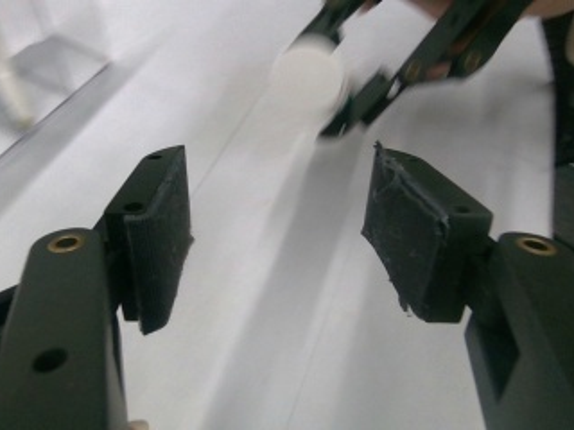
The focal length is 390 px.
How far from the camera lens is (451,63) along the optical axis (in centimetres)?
17.0

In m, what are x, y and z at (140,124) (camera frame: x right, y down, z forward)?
(-0.091, -0.057, 0.236)

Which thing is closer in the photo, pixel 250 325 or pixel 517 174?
pixel 250 325

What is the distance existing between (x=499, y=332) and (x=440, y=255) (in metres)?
0.018

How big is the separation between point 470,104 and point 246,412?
0.870ft

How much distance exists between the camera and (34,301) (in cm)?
5.9

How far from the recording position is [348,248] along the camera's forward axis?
0.217 m

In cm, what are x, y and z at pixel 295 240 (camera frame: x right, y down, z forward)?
(0.4, 1.4, 21.3)

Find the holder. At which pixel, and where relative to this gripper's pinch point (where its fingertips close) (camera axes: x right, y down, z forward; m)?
(8, 99), offset (-0.145, -0.058, 0.088)

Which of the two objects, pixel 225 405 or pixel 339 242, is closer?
pixel 225 405

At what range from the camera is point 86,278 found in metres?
0.065

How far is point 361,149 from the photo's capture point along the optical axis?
0.257 m

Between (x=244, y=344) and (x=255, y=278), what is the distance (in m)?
0.033

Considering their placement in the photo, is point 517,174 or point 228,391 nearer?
point 228,391

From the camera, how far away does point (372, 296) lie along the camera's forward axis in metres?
0.205

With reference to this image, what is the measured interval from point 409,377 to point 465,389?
27mm

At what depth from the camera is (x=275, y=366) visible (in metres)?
0.177

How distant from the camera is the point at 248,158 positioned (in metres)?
0.237
